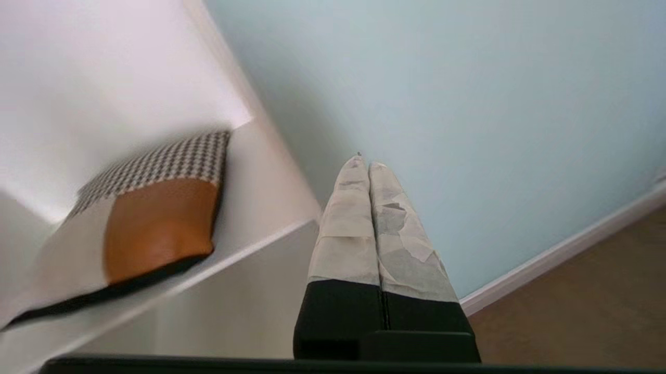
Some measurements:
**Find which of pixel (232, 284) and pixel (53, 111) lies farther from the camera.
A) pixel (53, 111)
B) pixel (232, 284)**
B

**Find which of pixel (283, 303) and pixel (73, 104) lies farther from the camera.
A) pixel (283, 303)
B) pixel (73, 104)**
A

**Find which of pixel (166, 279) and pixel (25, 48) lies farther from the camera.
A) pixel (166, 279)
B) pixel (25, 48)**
B

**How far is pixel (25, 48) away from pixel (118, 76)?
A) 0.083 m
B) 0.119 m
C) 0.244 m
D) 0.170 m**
D

